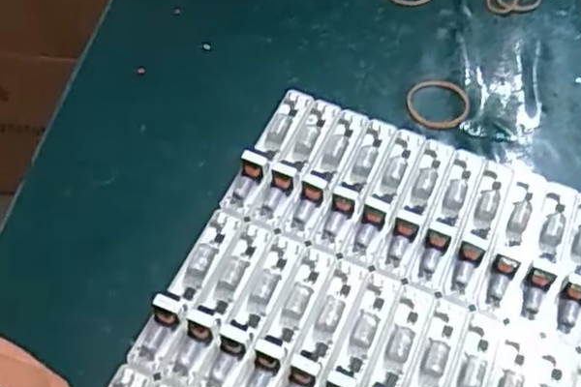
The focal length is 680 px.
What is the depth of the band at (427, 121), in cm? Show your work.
Edge pixels: (406, 105), (470, 105)
Real span ≈ 3.3 cm
Span in the image = 470 - 406 = 64 px
Distance = focal length · real span / span in the image = 680 · 3.3 / 64 = 35.1 cm
